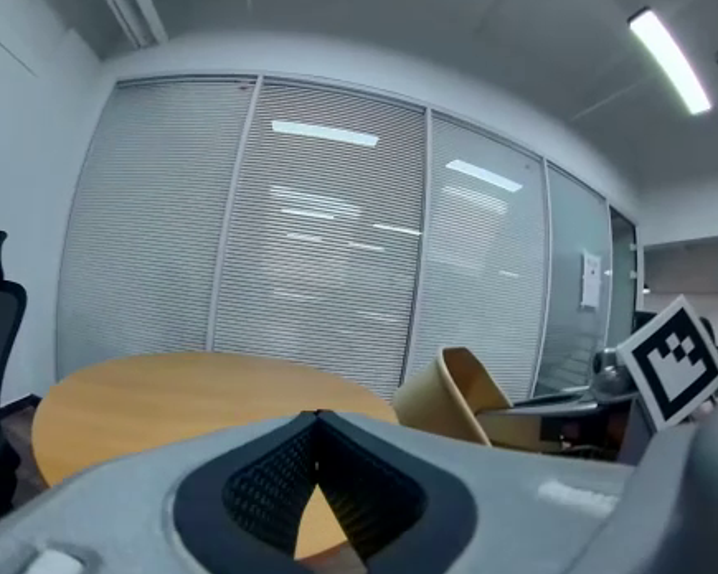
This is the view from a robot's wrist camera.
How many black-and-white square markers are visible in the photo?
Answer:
There is one black-and-white square marker visible.
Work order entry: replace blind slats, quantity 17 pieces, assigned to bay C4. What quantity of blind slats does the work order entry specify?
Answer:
The work order entry specifies 17 pieces.
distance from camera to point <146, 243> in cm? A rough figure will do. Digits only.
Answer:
106
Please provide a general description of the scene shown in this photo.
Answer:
The photo shows an office-like room viewed from just behind a dark two-fingered gripper. A wooden-topped surface with a rounded edge lies ahead, and a glass partition with horizontal blinds stretches across the background. A black-and-white square marker is visible on the right, and a bright ceiling light is overhead.
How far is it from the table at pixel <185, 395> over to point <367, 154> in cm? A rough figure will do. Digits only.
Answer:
146
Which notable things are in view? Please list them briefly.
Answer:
Gripper fingers, rounded wooden tabletop, glass partition, blinds, tan object, square marker, ceiling light.
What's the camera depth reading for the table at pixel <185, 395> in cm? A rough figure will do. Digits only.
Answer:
58
